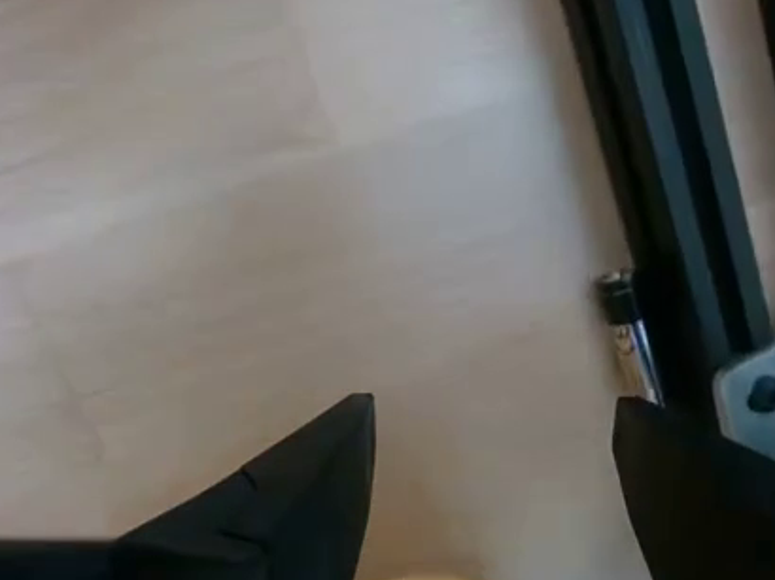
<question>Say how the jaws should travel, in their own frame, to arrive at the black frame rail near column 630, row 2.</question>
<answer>right by 1.2 in; up by 2.8 in; forward by 2.2 in</answer>
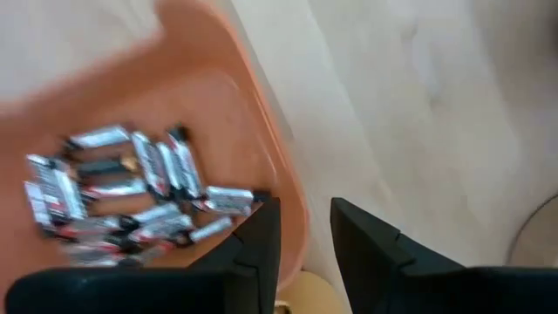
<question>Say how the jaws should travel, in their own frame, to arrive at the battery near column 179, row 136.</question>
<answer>left by 3.2 in; up by 0.1 in; forward by 3.7 in</answer>
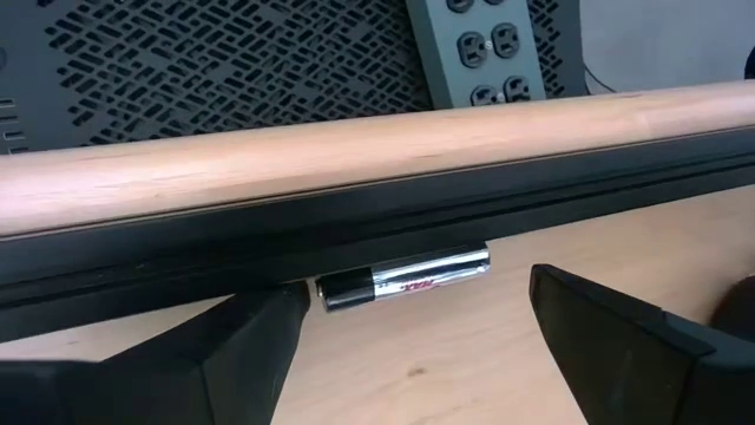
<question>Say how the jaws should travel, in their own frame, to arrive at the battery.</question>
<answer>left by 0.2 in; up by 0.2 in; back by 0.2 in</answer>
